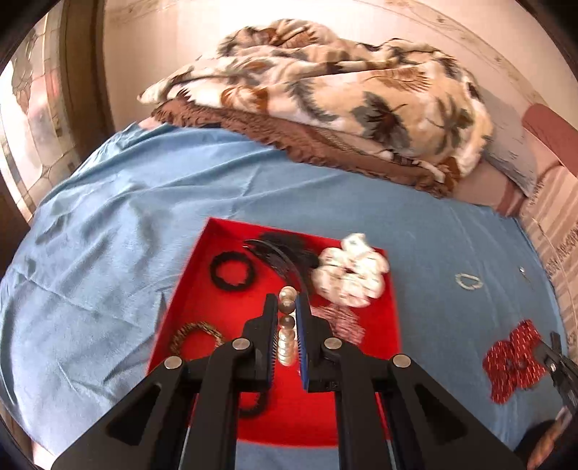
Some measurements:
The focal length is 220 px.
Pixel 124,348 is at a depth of 173 mm.
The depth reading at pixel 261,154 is 437 mm.
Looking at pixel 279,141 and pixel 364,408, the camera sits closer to pixel 364,408.
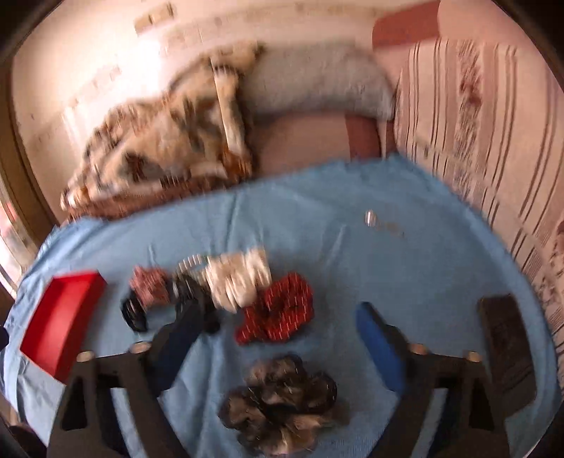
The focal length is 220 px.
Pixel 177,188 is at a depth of 505 mm.
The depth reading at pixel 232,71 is 372 mm.
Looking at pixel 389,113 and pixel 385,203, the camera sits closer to pixel 385,203.
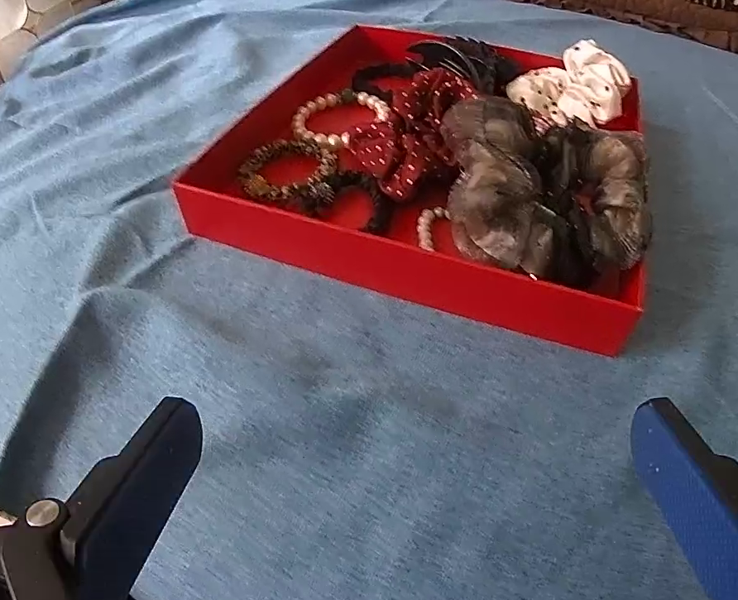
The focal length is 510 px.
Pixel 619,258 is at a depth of 201 mm.
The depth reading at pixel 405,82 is 372 mm.
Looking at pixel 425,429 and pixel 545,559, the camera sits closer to pixel 545,559.
